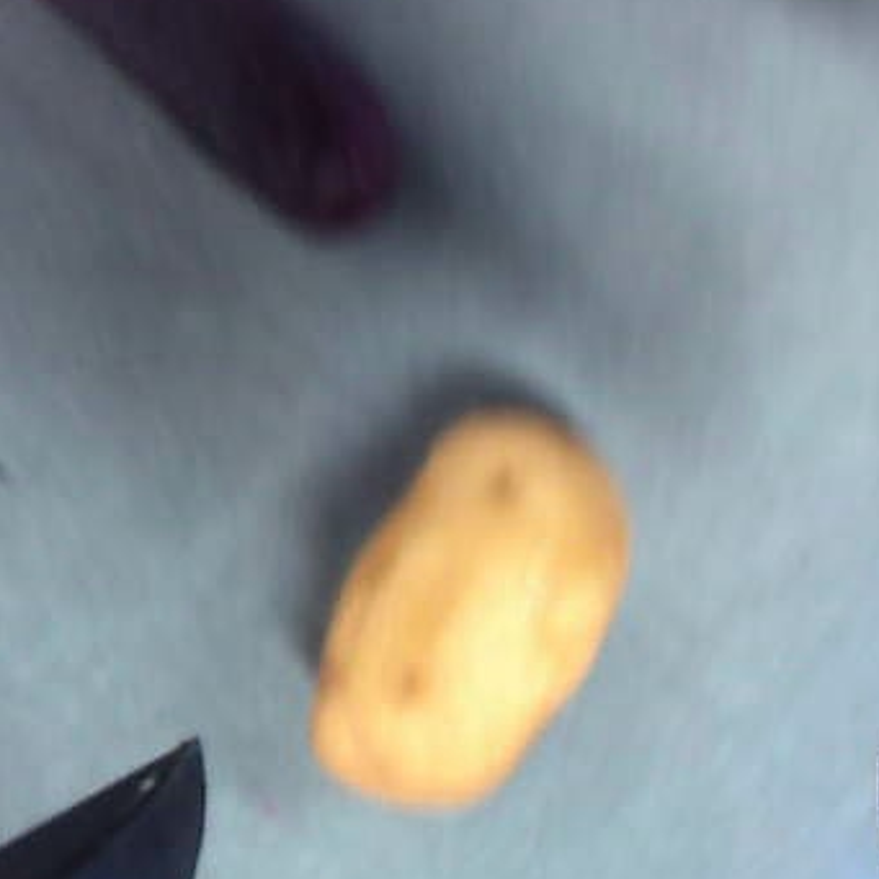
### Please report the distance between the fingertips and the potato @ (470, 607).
around 114 millimetres

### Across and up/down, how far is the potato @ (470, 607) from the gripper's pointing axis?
left by 16 millimetres and down by 27 millimetres

